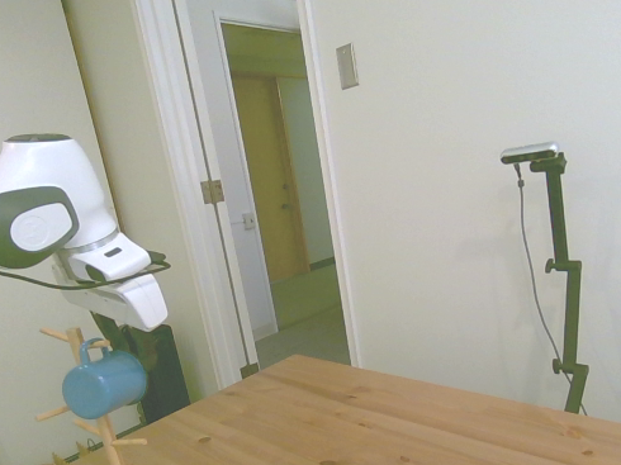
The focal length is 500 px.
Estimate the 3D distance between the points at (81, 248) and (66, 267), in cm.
3.8
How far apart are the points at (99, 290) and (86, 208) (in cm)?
12.6
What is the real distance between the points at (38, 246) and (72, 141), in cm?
13.9
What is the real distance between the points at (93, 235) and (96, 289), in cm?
9.3
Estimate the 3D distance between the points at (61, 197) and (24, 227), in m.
0.055
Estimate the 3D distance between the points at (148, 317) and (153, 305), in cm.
1.6
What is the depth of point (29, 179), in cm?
55.7
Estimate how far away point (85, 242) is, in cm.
63.6
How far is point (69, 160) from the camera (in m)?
0.592
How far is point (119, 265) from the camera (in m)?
0.632
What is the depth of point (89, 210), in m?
0.625
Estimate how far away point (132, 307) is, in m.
0.652
